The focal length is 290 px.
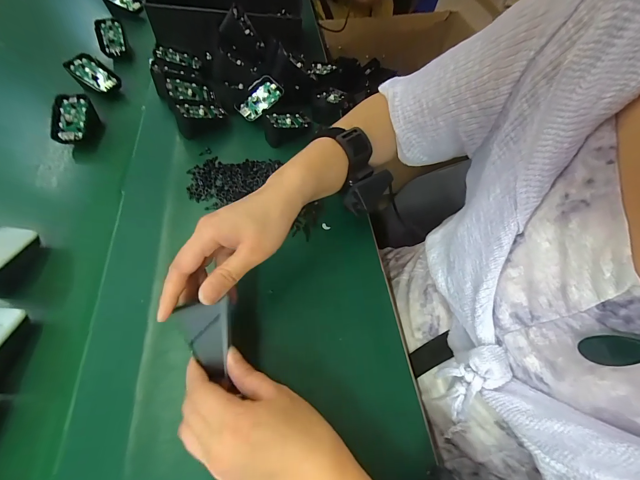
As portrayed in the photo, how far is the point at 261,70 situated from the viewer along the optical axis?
443 millimetres

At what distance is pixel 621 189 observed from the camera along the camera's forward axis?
0.512 ft

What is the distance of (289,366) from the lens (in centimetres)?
30.0

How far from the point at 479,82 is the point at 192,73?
41.6cm

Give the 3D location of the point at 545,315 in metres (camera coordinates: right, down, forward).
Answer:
(0.144, 0.049, 0.186)

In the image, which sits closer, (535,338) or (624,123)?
(624,123)

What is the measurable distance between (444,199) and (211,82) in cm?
46.9

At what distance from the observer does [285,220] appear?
0.833 ft

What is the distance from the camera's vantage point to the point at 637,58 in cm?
14.6

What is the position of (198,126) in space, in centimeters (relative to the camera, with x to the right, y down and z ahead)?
(-16.3, -15.3, 39.3)

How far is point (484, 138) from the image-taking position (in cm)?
25.3

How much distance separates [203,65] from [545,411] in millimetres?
570

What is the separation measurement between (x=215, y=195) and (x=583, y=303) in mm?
357

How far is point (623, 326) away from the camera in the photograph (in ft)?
0.506

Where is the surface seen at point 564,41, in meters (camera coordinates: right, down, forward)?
(0.146, -0.118, 0.174)

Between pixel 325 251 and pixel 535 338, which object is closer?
pixel 535 338

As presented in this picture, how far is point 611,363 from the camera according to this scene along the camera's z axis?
0.523 feet

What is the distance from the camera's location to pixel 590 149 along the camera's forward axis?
6.48 inches

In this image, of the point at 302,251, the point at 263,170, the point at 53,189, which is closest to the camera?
the point at 302,251

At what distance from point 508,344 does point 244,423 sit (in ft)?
0.618

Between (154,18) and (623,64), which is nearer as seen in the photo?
(623,64)

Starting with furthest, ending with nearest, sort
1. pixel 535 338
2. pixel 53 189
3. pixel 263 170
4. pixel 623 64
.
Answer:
1. pixel 53 189
2. pixel 263 170
3. pixel 535 338
4. pixel 623 64

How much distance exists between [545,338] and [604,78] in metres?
0.151
